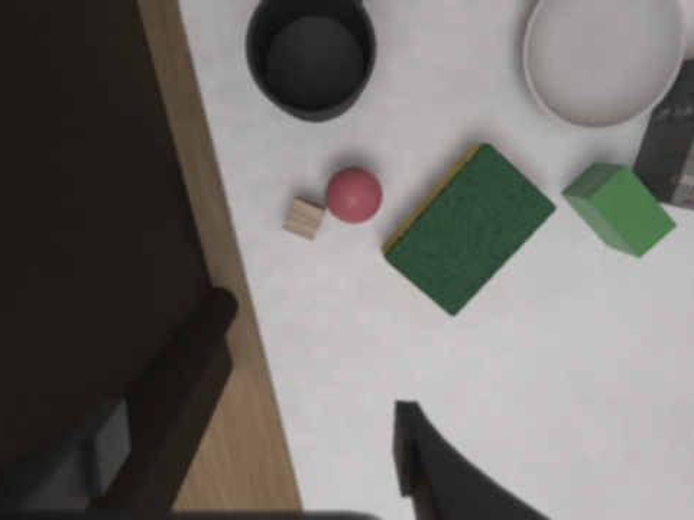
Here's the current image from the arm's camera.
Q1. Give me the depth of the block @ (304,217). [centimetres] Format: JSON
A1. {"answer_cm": 37.0}

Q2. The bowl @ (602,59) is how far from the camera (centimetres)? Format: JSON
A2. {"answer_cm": 37.2}

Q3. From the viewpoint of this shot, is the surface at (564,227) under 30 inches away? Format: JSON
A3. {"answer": true}

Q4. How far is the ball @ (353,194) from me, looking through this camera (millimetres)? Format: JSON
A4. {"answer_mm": 350}

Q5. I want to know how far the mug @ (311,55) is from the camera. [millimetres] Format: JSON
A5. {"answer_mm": 365}

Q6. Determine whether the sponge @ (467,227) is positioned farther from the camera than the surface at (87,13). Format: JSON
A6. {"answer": false}

